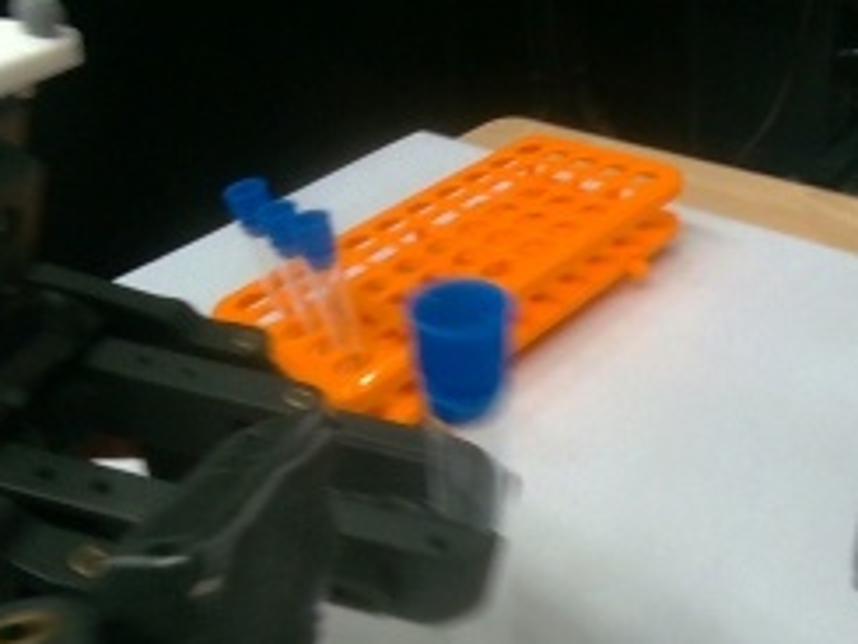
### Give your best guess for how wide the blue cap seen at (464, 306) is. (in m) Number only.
0.014

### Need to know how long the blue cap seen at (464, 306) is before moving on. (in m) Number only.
0.022

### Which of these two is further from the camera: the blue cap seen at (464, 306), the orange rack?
orange rack

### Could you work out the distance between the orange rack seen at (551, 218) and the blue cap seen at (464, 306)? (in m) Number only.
0.299

